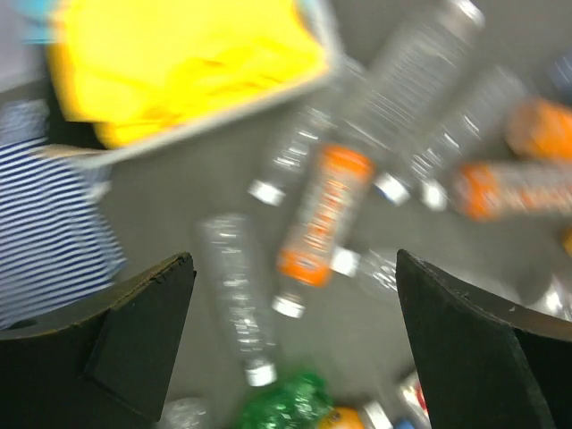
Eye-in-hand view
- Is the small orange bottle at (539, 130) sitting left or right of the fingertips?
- That's right.
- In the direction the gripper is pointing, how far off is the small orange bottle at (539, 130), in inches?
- I'd say 10.2 in.
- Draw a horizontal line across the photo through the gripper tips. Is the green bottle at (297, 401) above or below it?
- In the photo, the green bottle at (297, 401) is below the gripper tips.
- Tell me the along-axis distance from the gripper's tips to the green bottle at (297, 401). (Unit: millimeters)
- Approximately 11 mm.
